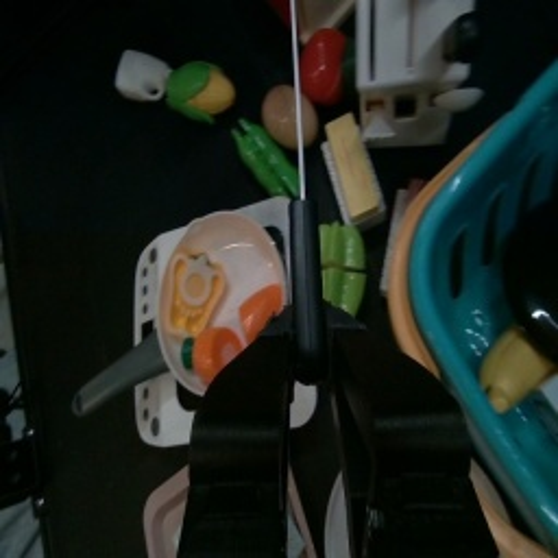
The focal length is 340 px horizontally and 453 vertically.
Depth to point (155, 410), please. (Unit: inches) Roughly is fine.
~12 inches
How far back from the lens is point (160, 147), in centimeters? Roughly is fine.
~40 centimeters
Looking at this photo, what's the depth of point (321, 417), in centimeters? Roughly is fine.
~28 centimeters
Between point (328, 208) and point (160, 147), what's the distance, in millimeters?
~211 millimeters
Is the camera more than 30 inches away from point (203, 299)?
no
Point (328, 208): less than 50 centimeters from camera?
yes
